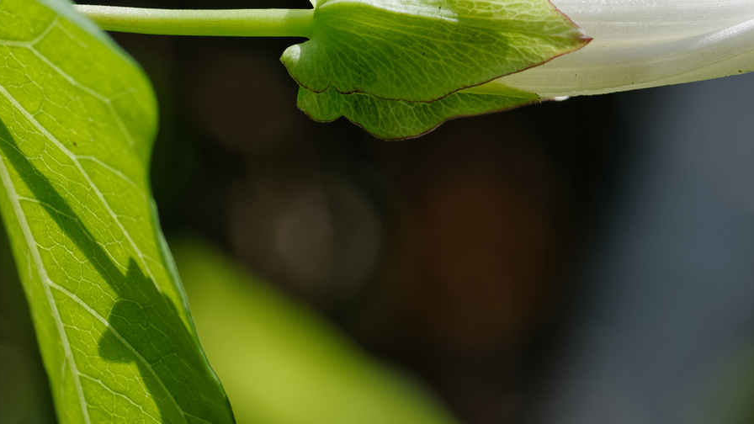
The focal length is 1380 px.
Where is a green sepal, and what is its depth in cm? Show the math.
Position in the image: (421, 20)
Edge pixels: (314, 18), (588, 39)
Span in the image = √((588 − 314)² + (39 − 18)²) = 275 px
Real span ≈ 2.1 cm
Depth = focal length × real span / span in the image = 1380 × 2.1 / 275 = 10.5 cm
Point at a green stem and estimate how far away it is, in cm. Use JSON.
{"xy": [131, 18], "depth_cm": 9.5}
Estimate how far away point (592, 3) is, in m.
0.107
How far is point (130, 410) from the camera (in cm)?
10.1
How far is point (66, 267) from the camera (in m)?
0.102
